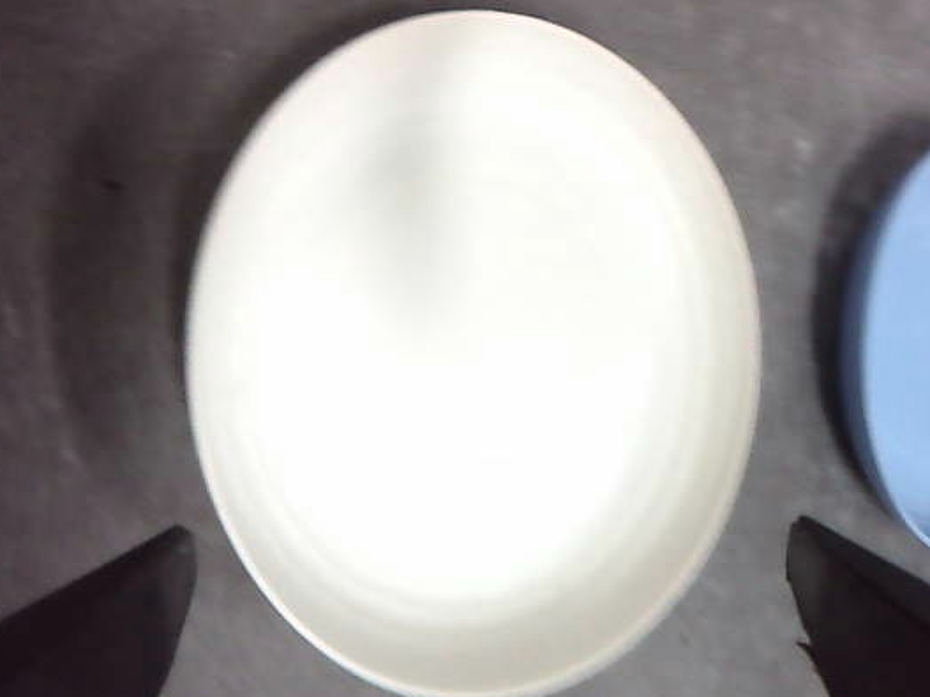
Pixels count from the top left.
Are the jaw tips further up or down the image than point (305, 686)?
up
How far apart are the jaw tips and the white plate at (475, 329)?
14.5 centimetres
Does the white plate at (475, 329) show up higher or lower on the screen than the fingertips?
higher
